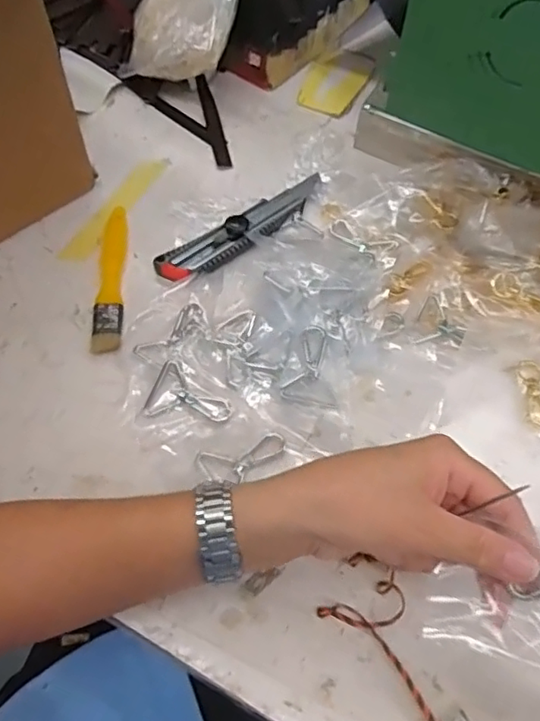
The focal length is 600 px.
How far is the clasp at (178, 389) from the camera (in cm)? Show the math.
Edges: (142, 409), (231, 409)
Physical size across the line of sight ≈ 6.7 cm
Size in the image = 231 - 142 = 89 px
Distance = focal length · physical size / size in the image = 600 · 6.7 / 89 = 45.2 cm
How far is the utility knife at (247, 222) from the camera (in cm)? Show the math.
Edges: (155, 272), (321, 181)
Physical size across the line of sight ≈ 16.9 cm
Size in the image = √((321 - 155)² + (272 - 181)²) = 189 px
Distance = focal length · physical size / size in the image = 600 · 16.9 / 189 = 53.7 cm
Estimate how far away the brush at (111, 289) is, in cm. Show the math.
Edges: (117, 206), (104, 353)
Physical size across the line of sight ≈ 12.4 cm
Size in the image = √((117 - 104)² + (353 - 206)²) = 148 px
Distance = focal length · physical size / size in the image = 600 · 12.4 / 148 = 50.3 cm
